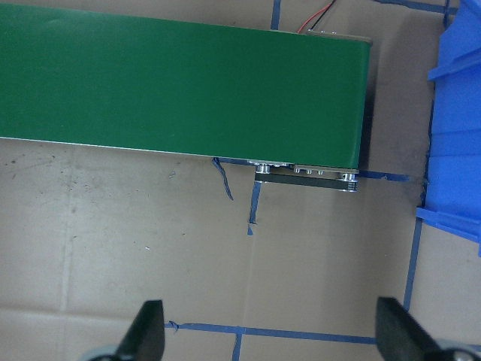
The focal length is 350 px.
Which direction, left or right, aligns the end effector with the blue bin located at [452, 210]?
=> Right
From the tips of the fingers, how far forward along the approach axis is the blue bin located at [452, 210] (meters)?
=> 0.270 m
